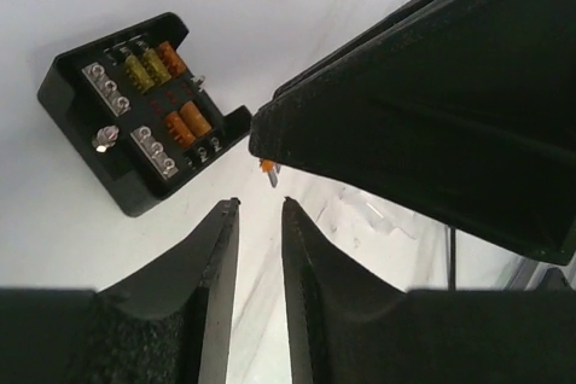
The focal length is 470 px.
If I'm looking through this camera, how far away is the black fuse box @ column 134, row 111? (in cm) about 24.5 cm
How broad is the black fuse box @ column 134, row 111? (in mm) about 79 mm
